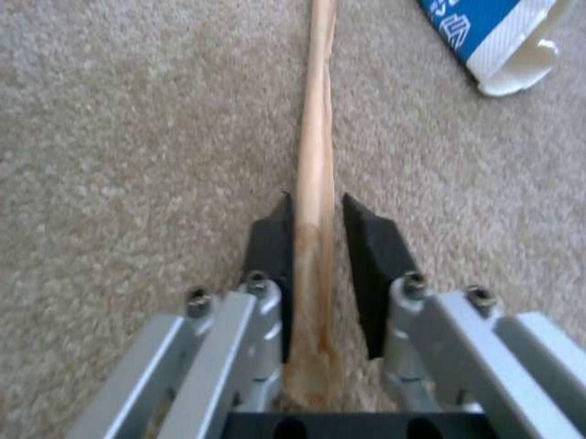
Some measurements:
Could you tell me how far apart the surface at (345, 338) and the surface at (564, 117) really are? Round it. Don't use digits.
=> twenty-nine centimetres
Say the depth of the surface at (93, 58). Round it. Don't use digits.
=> seventeen centimetres
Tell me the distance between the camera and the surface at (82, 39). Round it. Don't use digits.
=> eighteen centimetres
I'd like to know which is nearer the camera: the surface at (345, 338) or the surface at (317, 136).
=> the surface at (345, 338)
